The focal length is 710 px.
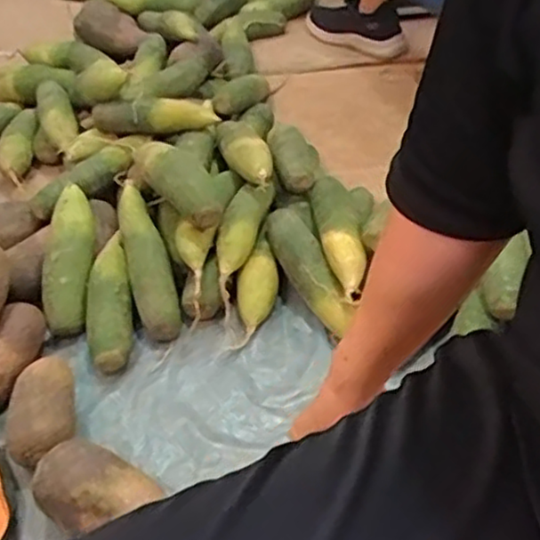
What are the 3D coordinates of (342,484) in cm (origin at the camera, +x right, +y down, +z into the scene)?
(2.9, 8.6, 28.6)

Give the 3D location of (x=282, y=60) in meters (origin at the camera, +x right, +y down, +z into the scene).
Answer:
(0.026, -0.434, 1.460)

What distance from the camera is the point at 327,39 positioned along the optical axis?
4.983ft

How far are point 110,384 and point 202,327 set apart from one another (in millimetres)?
133

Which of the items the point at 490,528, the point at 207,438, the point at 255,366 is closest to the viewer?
the point at 490,528

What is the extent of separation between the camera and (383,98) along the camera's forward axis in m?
1.373

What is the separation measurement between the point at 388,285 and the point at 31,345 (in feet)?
1.739

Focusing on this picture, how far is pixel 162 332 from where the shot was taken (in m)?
0.896

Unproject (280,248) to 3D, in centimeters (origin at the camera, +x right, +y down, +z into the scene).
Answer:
(1.4, -2.8, 91.9)

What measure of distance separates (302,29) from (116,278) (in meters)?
0.888

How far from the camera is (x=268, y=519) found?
0.266 meters

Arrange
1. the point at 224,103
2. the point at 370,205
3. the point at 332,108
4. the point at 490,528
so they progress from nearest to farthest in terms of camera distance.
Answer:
the point at 490,528 → the point at 370,205 → the point at 224,103 → the point at 332,108

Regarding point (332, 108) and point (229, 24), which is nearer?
point (332, 108)

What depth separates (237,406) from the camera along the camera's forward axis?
819 mm

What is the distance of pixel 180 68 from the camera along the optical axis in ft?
3.948

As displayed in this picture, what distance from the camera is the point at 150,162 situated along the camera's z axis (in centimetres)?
94.2

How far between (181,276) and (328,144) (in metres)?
0.418

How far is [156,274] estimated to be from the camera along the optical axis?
89.4 cm

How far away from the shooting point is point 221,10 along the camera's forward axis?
5.043 feet

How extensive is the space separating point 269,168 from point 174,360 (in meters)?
0.282

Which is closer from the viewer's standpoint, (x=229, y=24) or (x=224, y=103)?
(x=224, y=103)

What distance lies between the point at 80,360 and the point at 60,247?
149 millimetres

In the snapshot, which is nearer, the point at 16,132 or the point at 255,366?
the point at 255,366
